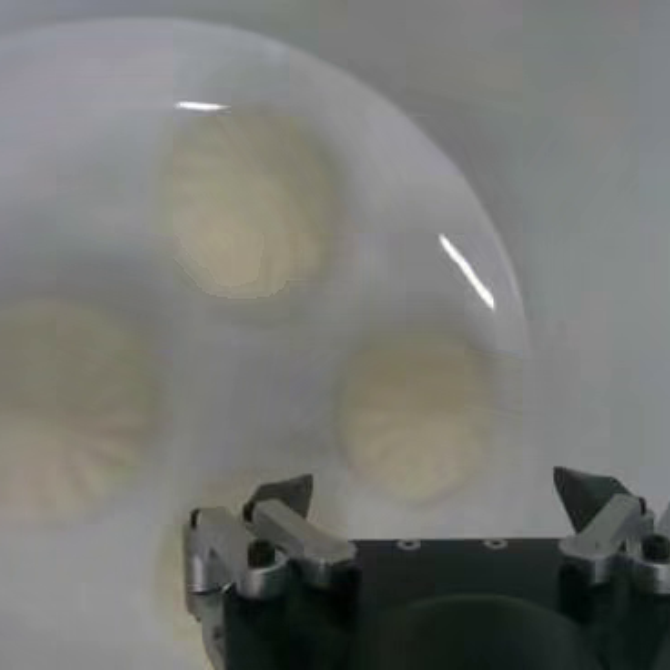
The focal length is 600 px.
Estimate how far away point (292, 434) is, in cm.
28.1
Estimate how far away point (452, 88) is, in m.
0.331
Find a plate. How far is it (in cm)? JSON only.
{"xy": [24, 184], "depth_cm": 23.1}
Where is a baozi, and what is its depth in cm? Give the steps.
Position in the image: (414, 417)
Endpoints: (388, 496), (443, 331)
Size in the image = sqrt((443 - 388)**2 + (496 - 331)**2) = 174 px
Physical size ~ 8.7 cm
Distance from the camera = focal length * physical size / size in the image = 600 * 8.7 / 174 = 30.0 cm
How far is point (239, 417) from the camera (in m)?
0.270
